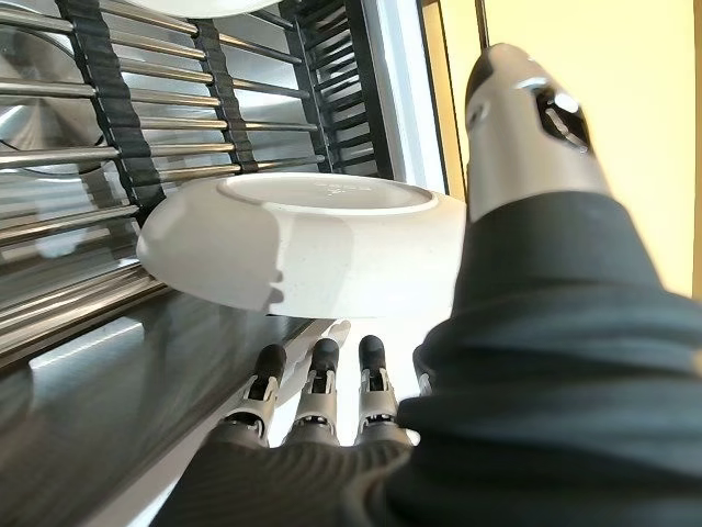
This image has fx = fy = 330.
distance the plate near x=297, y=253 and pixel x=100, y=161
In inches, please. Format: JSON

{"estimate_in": 6.0}

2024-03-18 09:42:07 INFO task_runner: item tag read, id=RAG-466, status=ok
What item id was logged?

RAG-466

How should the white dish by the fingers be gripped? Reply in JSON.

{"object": "white dish", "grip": "hold the rim between thumb and fingers", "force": "gentle but firm", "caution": "it may be breakable, so avoid knocking it on the metal rack"}

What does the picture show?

A robotic hand with black and silver fingers is beside an upturned white dish, next to a roll-up rack of metal bars over a sink.

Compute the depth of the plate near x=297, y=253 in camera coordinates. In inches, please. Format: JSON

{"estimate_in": 4.2}

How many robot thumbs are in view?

Just one

